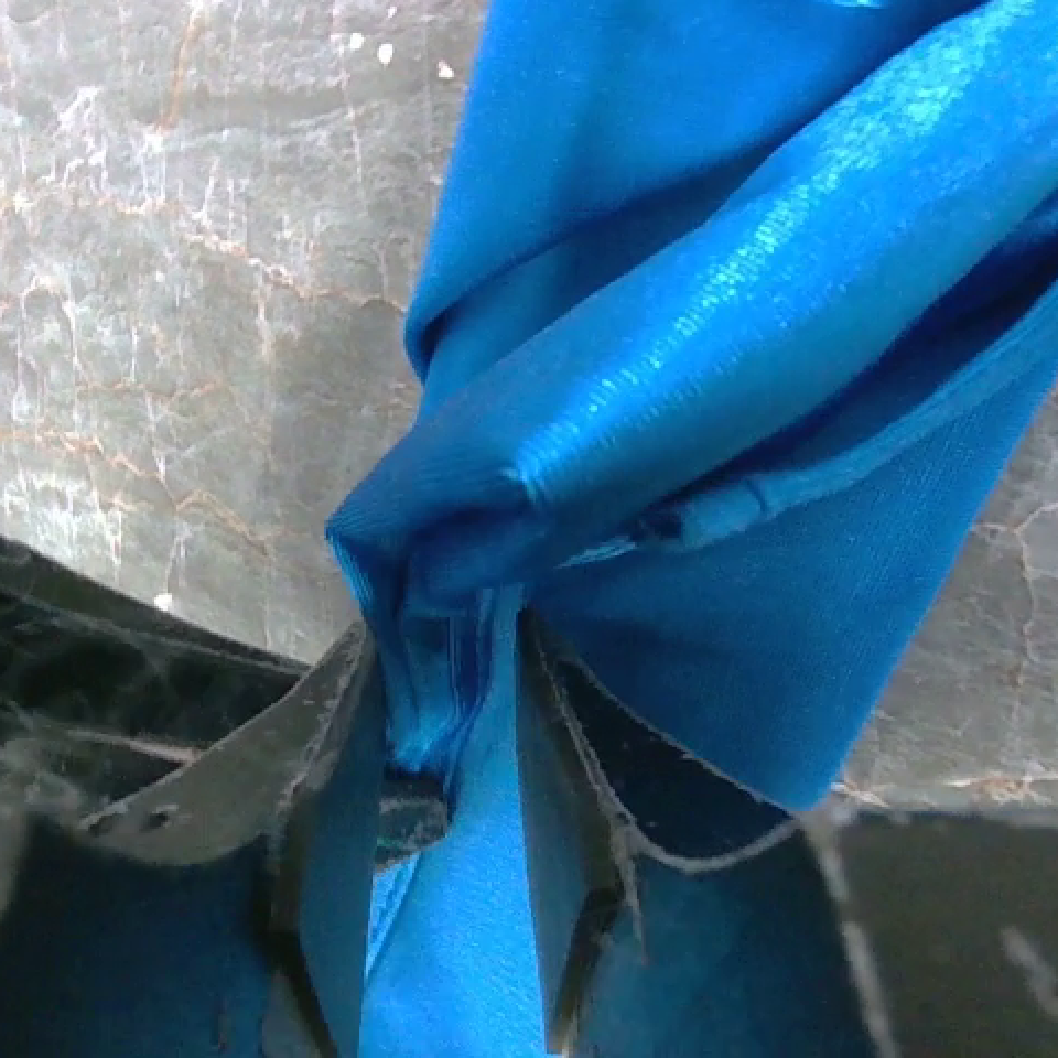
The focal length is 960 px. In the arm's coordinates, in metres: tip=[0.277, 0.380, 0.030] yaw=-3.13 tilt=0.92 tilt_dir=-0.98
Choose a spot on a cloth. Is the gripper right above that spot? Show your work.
Cloth: pixel (792, 230)
Spot straight below the gripper: (449, 639)
Gap right in the picture: about 0.055 m
Gap up in the picture: about 0.055 m
Picture right, in the arm's axes = (cos(yaw), sin(yaw)) = (cos(-3.13), sin(-3.13)) = (-1.000, -0.012)
Picture up, in the arm's axes = (-sin(yaw), cos(yaw)) = (0.012, -1.000)
Move = gap right * picture right + gap up * picture up = 0.055 * (-1.000, -0.012) + 0.055 * (0.012, -1.000) = (-0.054, -0.056) m
Goal = tip + move = (0.277, 0.380) + (-0.054, -0.056) = (0.223, 0.324) m
Length of the move = sqrt((-0.054)^2 + (-0.056)^2) = 0.078 m
Lined up (within 0.02 m)? 0.078 >= 0.02, so no
